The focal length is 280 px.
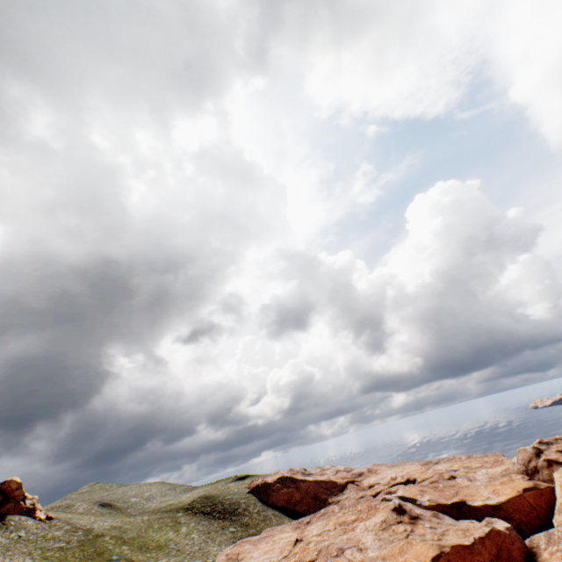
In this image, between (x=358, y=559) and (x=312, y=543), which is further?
(x=312, y=543)

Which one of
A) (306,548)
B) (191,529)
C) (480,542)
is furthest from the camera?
(191,529)

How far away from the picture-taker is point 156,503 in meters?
79.9

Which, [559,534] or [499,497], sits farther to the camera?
[499,497]

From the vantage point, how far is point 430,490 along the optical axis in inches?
2325

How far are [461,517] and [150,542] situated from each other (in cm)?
5807

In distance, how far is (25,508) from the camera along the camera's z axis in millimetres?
58844

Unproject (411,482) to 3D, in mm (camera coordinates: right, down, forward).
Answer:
(31295, 48365, 67438)

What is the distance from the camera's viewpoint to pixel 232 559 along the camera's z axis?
47531mm

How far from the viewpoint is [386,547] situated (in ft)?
127

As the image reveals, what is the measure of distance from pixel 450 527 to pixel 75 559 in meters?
61.8

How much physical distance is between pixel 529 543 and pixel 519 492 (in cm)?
1178

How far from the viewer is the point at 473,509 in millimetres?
49906

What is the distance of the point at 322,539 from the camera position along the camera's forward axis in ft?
141

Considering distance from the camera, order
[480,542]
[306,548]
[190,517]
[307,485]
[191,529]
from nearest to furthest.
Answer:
[480,542], [306,548], [191,529], [190,517], [307,485]

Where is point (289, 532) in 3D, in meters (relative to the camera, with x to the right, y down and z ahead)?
(1.57, 47.31, 52.84)

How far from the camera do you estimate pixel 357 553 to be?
38.6m

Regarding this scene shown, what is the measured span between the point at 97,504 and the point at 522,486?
102209 millimetres

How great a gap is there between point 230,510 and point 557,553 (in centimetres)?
5719

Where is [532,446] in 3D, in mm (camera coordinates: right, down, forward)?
(58307, 38363, 65125)

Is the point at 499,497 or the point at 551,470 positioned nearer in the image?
the point at 499,497

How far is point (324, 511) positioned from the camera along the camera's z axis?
192 ft

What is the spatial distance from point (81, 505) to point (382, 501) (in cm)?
8197
